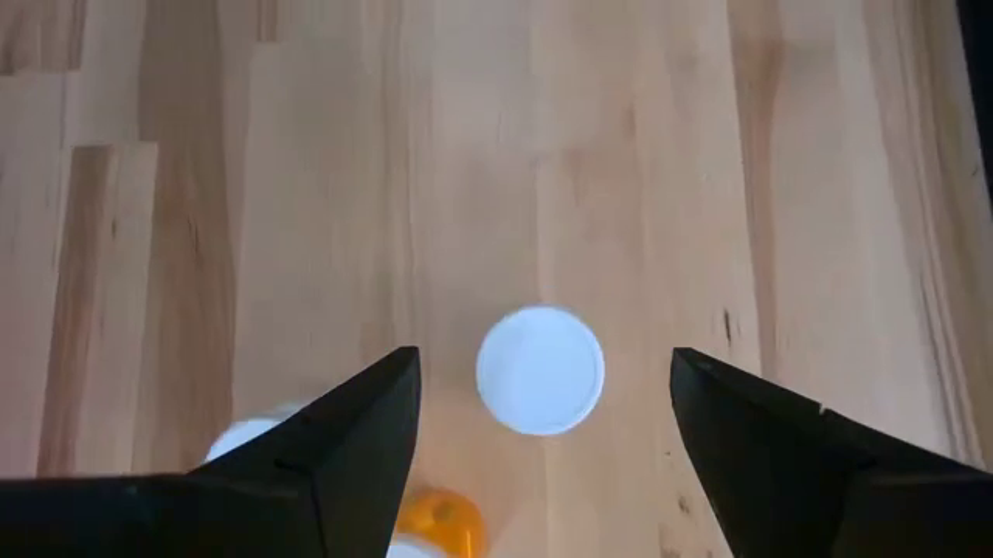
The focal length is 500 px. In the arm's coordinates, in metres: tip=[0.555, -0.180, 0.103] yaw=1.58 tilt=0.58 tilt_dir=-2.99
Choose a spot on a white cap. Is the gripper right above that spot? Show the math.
White cap: pixel (539, 363)
Going straight down, the gripper lands at: (554, 369)
Error right in the picture ≈ -0.004 m
Error up in the picture ≈ 0.001 m
Picture right, in the arm's axes = (cos(yaw), sin(yaw)) = (cos(1.58), sin(1.58)) = (-0.009, 1.000)
Picture up, in the arm's axes = (-sin(yaw), cos(yaw)) = (-1.000, -0.009)
Move = error right × picture right + error up × picture up = -0.004 × (-0.009, 1.000) + 0.001 × (-1.000, -0.009) = (-0.001, -0.004) m
Goal = tip + move = (0.555, -0.180) + (-0.001, -0.004) = (0.554, -0.184) m
Distance to move = √((-0.001)² + (-0.004)²) = 0.004 m
Lined up (within 0.02 m)? 0.004 < 0.02, so yes
